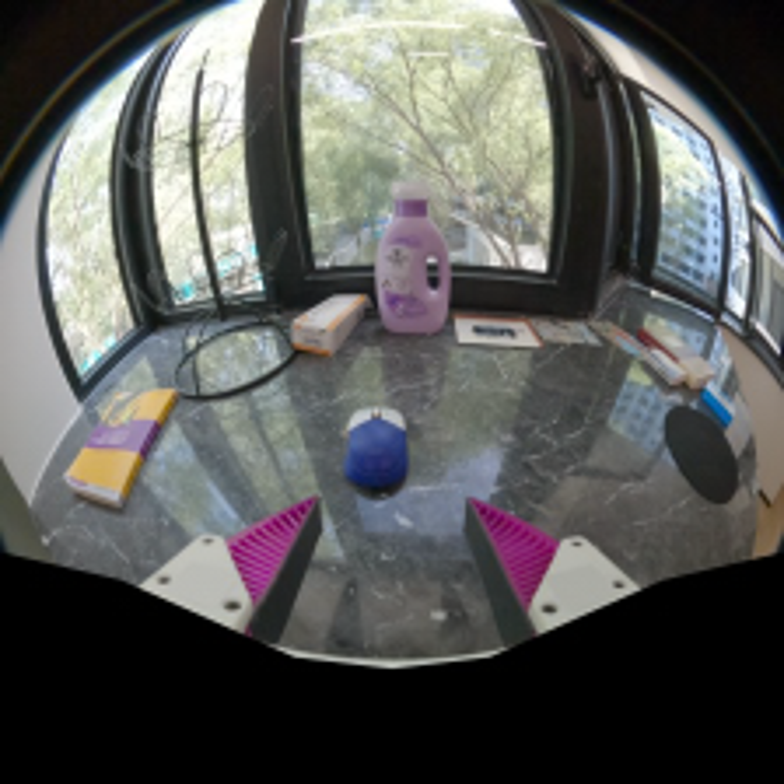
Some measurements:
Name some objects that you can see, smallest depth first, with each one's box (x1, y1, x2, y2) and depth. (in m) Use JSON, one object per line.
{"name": "blue computer mouse", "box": [343, 406, 410, 490], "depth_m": 0.281}
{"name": "white and orange box", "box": [290, 294, 368, 357], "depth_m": 0.471}
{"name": "purple detergent bottle", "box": [374, 182, 452, 332], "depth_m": 0.509}
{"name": "white card", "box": [455, 315, 542, 346], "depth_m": 0.549}

